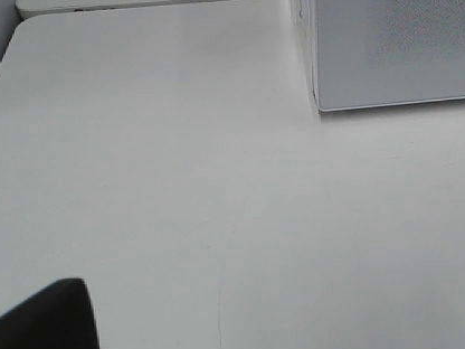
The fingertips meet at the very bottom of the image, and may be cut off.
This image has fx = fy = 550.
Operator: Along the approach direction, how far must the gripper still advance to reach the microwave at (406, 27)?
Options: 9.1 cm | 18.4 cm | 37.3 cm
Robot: 37.3 cm
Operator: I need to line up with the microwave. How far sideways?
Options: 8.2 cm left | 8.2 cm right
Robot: 8.2 cm right
